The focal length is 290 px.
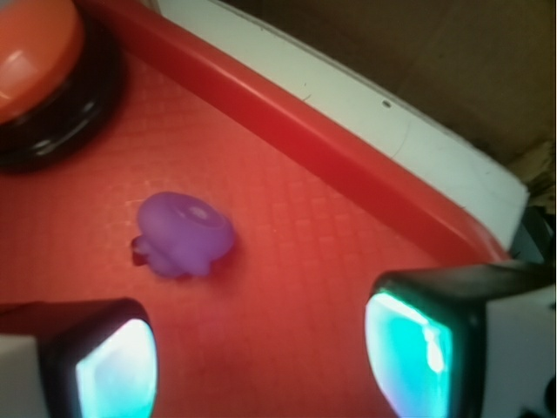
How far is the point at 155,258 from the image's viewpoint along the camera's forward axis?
9.0 centimetres

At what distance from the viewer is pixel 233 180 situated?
123 millimetres

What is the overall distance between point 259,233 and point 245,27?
4.34 inches

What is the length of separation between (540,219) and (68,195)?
0.217m

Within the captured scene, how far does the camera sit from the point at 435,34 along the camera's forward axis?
115 mm

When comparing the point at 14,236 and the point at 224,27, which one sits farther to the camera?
the point at 224,27

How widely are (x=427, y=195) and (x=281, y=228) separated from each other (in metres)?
0.059

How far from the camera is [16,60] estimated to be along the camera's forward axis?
0.095 meters

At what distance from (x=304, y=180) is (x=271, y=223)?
0.024 meters

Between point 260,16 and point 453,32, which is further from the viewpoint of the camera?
point 260,16

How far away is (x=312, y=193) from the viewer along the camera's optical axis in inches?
4.83

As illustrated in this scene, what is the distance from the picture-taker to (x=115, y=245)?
113mm

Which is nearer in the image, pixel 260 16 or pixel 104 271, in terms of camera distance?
pixel 104 271

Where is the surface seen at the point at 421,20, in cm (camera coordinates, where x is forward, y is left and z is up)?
(11.4, -6.7, 8.2)

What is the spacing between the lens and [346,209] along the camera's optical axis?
0.122 m

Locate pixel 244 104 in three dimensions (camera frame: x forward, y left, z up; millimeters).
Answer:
(122, 9, 47)

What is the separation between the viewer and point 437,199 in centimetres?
10.9

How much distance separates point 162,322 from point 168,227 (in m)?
0.043

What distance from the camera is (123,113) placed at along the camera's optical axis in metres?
0.129

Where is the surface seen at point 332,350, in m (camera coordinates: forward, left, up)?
(0.106, -0.025, -0.051)

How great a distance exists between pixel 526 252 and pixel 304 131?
117mm
